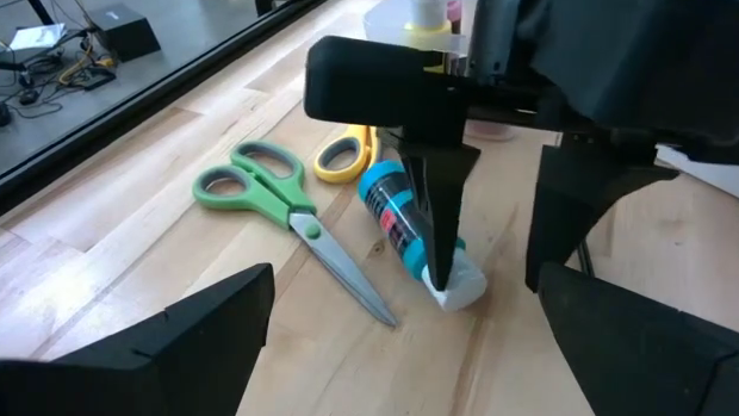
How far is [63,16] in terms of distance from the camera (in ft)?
10.590

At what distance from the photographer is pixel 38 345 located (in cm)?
21.8

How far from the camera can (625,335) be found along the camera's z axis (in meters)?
0.075

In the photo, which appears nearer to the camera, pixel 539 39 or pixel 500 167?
pixel 539 39

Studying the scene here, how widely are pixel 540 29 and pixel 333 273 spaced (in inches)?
6.44

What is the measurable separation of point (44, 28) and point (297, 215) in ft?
12.886

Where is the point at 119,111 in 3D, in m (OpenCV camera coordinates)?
(-0.237, -0.092, 0.367)

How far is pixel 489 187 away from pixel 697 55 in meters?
0.189

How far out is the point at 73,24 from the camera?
10.436 feet

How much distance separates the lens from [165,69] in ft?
8.937

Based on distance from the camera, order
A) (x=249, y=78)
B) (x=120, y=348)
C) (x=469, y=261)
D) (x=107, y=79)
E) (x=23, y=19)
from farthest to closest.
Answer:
(x=23, y=19) > (x=107, y=79) > (x=249, y=78) > (x=469, y=261) > (x=120, y=348)

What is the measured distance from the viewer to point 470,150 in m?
0.150

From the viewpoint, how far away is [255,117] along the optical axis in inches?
14.57

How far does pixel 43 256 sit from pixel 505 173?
1.086ft

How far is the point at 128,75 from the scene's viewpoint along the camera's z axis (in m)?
2.712

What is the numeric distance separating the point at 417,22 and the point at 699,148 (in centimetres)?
18.6

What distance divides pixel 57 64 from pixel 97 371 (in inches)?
152.56

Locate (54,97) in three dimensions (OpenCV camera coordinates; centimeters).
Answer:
(-209.1, -73.6, 256.4)

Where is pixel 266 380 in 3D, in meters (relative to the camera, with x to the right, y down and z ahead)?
(-0.052, 0.087, 0.193)

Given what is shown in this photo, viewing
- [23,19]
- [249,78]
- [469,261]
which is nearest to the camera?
[469,261]

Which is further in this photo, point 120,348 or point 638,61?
point 638,61

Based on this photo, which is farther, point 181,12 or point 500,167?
point 181,12

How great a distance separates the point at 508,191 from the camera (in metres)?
0.271
